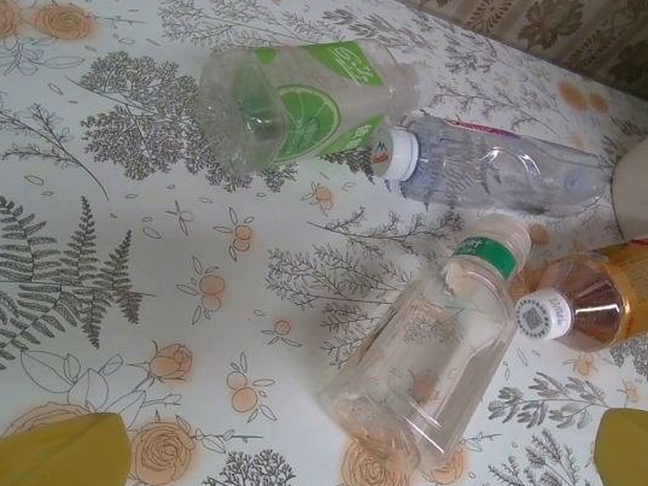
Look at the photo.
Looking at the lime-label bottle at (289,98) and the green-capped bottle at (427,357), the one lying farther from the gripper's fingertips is the lime-label bottle.
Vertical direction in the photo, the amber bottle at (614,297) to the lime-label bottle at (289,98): up.
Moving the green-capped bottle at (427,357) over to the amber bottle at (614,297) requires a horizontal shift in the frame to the right.
